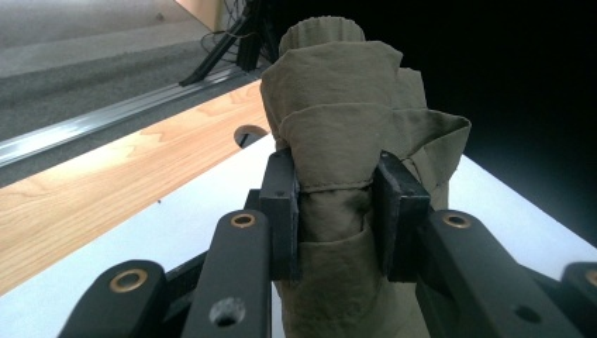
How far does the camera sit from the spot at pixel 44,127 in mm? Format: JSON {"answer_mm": 1045}
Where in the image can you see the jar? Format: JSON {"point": null}
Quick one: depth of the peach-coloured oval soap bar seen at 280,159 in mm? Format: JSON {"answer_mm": null}
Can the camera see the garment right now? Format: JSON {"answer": true}
